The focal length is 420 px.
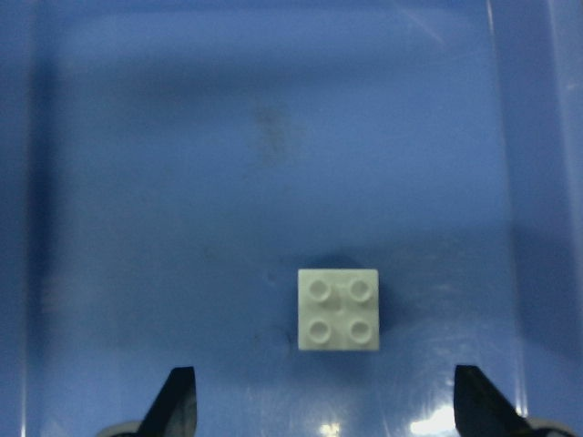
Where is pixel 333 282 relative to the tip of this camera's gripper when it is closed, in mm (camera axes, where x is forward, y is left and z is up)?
(11, -4, 32)

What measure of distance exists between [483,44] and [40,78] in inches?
8.36

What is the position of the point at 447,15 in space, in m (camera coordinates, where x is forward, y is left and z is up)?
(0.206, -0.075, 0.099)

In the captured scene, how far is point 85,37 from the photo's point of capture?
7.92 inches

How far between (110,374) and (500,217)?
190 mm

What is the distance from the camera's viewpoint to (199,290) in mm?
189

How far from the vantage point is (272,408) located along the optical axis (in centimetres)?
18.5

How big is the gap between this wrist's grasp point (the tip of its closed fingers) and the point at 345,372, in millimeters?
31

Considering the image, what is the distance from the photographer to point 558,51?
0.17 m

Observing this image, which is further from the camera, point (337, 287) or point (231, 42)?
point (231, 42)

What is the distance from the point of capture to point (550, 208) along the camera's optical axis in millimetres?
178

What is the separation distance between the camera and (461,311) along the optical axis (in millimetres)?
191

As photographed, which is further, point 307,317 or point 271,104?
point 271,104

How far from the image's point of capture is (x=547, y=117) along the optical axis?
17.8 centimetres

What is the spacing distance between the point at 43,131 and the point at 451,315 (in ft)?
0.68

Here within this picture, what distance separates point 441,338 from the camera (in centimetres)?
19.0

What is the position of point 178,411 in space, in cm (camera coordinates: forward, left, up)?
(12.4, 3.4, -5.7)

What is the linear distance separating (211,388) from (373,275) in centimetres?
8.7

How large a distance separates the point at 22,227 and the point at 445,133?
19.7 centimetres

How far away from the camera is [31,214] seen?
189 millimetres

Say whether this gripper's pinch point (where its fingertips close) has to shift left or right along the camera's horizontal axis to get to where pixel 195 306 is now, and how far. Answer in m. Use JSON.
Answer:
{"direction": "left", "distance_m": 0.057}

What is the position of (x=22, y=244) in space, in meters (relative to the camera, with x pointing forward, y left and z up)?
(0.185, 0.120, -0.012)

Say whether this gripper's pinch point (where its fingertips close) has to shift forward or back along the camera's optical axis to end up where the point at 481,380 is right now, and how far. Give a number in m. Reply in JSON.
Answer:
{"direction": "back", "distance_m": 0.028}

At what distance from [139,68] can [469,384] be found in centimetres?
19.1
